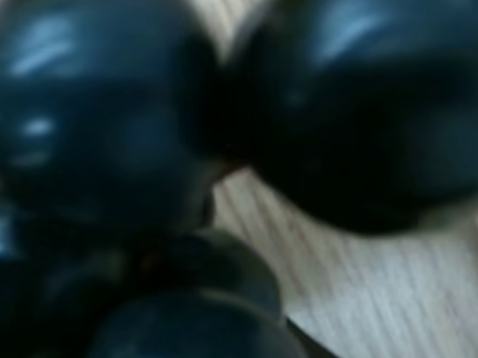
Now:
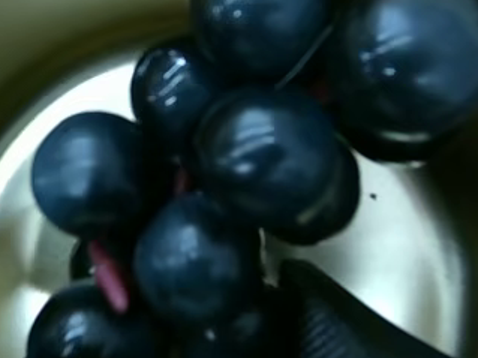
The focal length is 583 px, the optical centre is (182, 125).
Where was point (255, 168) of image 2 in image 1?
moved
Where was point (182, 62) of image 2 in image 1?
moved
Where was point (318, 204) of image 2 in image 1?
on the gripper
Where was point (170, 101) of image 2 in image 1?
moved
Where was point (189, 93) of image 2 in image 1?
moved
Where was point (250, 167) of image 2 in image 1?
moved
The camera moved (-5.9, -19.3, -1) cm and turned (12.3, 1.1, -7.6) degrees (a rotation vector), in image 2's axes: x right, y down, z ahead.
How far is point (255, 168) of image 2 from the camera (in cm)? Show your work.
In image 1: it moved, so can't triangulate
Estimated depth ≈ 8.3 cm
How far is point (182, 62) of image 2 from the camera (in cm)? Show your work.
In image 1: it moved, so can't triangulate
Estimated depth ≈ 10.0 cm
